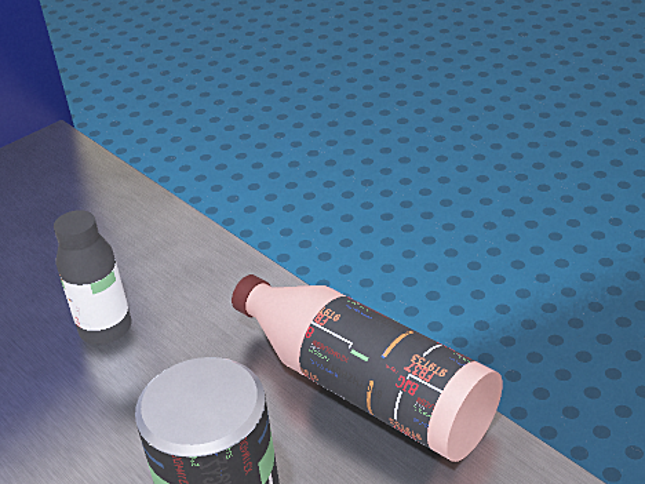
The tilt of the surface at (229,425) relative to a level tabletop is 2 degrees.
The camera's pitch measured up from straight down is 52 degrees.
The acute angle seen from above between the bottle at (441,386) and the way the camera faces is 47 degrees.
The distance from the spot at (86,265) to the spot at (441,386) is 27.5 centimetres.
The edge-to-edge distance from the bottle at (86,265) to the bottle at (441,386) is 8.7 centimetres.
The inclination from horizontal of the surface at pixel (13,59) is 90 degrees.
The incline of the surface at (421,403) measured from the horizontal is 53 degrees.
